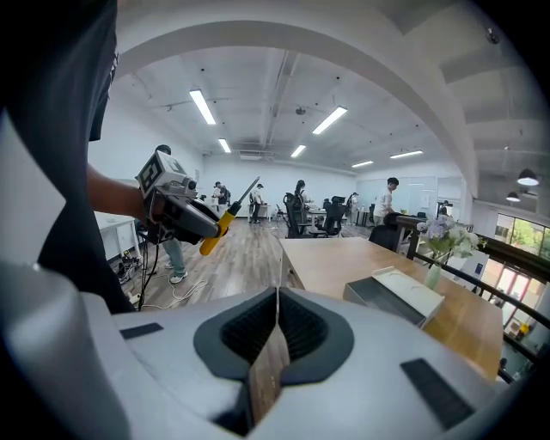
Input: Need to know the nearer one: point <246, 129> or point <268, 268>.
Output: point <268, 268>
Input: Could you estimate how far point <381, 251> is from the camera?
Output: 0.79 m
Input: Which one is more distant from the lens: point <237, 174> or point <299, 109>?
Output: point <237, 174>
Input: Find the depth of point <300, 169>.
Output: 5.38 m
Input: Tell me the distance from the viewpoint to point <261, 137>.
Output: 4.19 m
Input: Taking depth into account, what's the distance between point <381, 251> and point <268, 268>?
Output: 1.57 m
